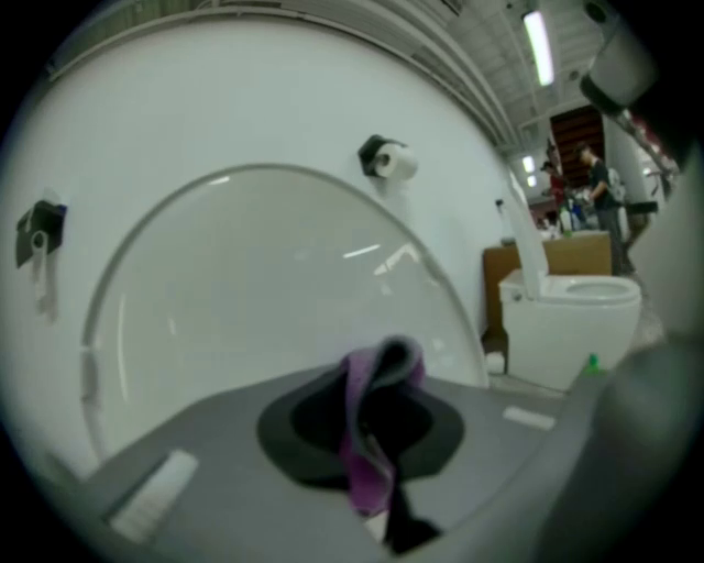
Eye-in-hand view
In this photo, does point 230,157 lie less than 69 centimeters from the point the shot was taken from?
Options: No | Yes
Yes
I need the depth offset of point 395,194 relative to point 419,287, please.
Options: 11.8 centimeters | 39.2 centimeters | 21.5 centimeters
39.2 centimeters
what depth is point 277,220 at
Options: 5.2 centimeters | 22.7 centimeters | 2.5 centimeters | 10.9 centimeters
10.9 centimeters
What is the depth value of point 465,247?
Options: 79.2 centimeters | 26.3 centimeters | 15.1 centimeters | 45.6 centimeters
79.2 centimeters
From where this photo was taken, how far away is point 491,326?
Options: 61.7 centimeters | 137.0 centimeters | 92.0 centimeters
92.0 centimeters
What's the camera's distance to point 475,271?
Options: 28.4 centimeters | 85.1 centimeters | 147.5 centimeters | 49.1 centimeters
85.1 centimeters
